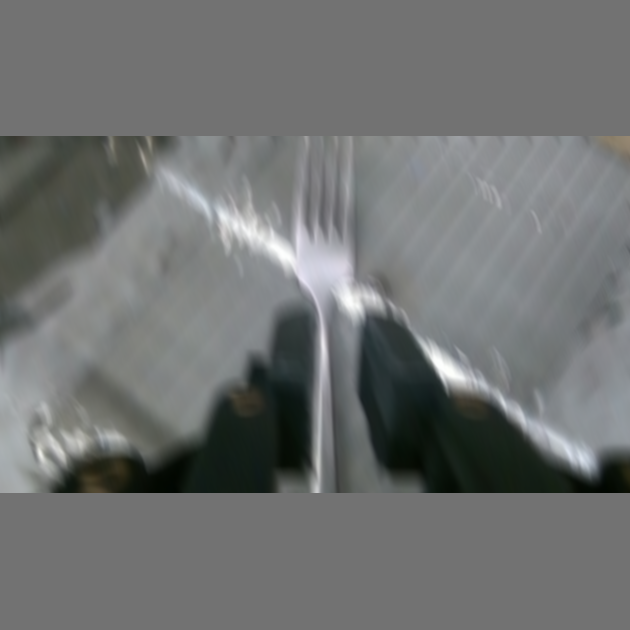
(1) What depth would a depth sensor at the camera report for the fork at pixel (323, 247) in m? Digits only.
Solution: 0.152
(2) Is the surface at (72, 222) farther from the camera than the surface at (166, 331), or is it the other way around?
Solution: surface at (166, 331)
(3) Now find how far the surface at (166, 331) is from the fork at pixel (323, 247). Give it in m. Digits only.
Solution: 0.070
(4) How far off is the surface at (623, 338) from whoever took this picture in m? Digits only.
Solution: 0.132
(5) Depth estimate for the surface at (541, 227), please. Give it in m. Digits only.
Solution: 0.166
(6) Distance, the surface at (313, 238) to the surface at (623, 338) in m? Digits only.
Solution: 0.111
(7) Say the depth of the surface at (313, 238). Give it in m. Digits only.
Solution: 0.153
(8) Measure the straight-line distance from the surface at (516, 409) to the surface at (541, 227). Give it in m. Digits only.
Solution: 0.077
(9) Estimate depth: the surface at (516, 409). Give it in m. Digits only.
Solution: 0.149
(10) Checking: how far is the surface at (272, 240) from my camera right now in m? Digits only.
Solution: 0.160
